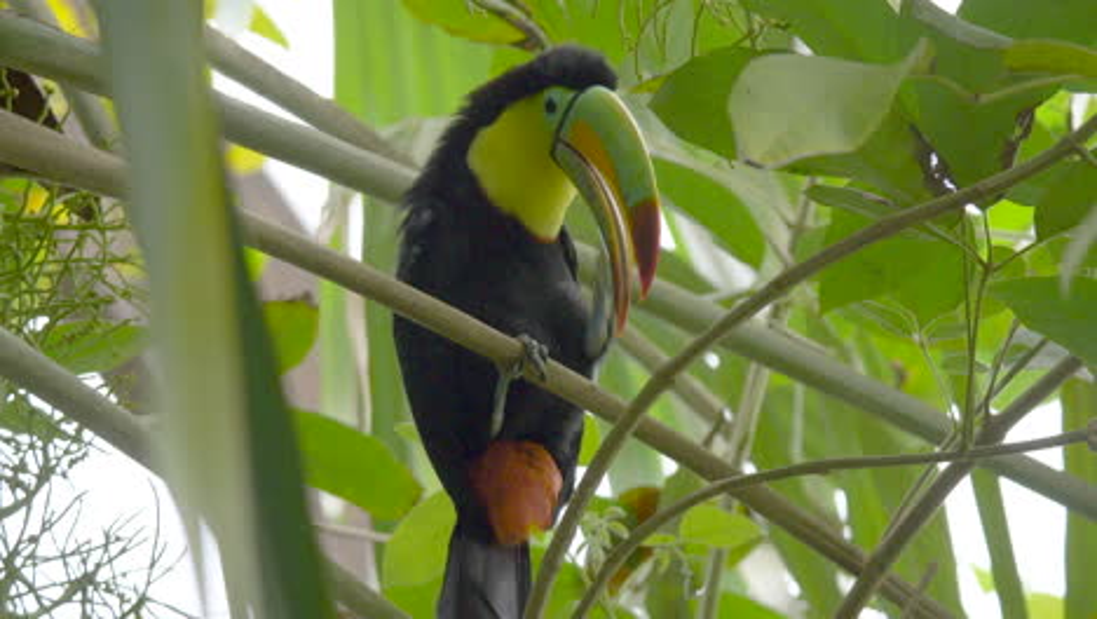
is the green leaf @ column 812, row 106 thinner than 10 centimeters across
yes

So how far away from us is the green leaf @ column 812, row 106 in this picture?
118.1 centimeters

